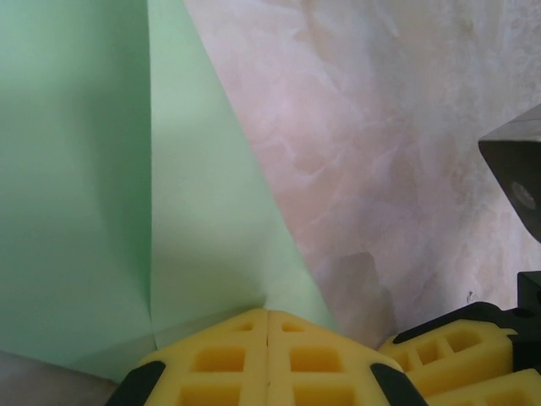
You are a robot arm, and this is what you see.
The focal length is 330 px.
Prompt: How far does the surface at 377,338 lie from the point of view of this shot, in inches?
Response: ~5.1 inches

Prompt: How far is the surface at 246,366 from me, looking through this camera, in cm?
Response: ~6.2 centimeters

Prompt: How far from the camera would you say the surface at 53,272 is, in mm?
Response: ~67 millimeters

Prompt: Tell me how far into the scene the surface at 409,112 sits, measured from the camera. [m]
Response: ~0.149 meters

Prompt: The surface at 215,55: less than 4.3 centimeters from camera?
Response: no

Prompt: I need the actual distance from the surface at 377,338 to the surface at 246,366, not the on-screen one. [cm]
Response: ~8.6 centimeters

